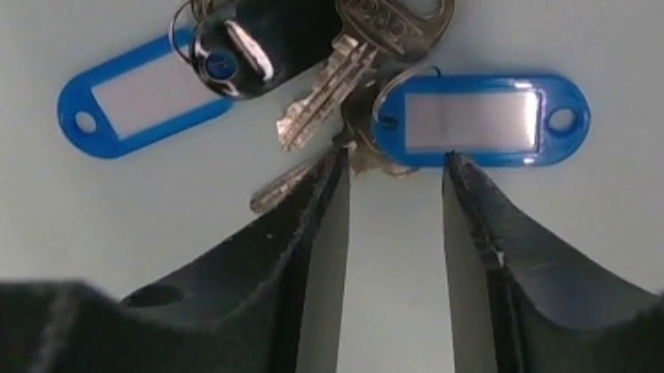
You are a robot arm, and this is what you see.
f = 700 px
the blue-tagged key at <141, 98> aperture needed = 2.3 cm
distance from camera to the blue-tagged key at <141, 98> = 16.8 cm
